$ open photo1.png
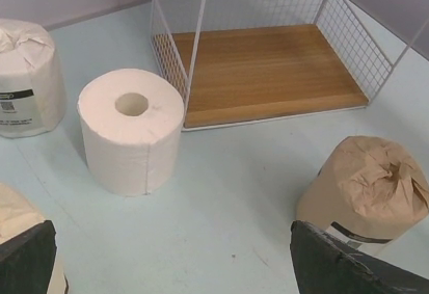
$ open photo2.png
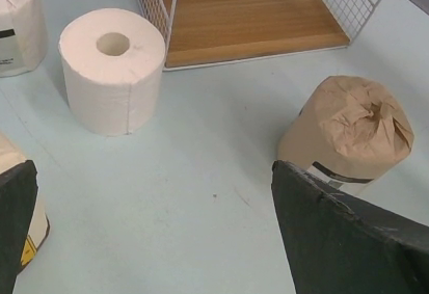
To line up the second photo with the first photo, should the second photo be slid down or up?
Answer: down
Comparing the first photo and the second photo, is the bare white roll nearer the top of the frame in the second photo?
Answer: yes
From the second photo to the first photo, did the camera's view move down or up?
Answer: up
